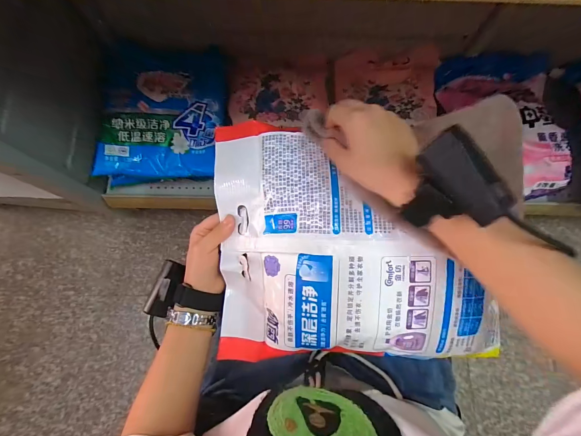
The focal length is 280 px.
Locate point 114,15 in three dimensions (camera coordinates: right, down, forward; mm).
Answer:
(-360, -415, 571)

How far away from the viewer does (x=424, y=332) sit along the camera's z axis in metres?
0.295

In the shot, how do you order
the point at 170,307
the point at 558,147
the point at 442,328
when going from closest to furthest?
1. the point at 442,328
2. the point at 170,307
3. the point at 558,147

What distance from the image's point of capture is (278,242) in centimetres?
30.2

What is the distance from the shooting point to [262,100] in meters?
0.664

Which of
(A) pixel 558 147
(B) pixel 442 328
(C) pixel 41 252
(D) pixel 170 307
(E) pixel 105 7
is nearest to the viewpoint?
(B) pixel 442 328

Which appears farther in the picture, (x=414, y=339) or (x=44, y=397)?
(x=44, y=397)

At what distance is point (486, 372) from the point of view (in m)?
0.732

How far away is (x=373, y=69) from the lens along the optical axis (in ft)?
2.376

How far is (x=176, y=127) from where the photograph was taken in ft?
1.960

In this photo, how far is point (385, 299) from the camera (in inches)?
11.29

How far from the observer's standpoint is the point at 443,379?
373 mm

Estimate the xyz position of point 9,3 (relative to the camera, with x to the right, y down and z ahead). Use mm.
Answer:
(-460, -352, 455)

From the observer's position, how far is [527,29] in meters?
0.687

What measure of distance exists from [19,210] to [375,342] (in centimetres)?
97.8

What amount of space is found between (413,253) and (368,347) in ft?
0.383

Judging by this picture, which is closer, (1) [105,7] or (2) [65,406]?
(1) [105,7]

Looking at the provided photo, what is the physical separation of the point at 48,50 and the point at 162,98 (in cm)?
19.7

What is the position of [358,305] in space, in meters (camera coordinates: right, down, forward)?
(0.070, 0.091, 0.288)

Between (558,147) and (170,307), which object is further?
(558,147)

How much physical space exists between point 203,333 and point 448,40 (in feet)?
2.691

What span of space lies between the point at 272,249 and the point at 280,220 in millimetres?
33

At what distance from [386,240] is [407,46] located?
642 mm
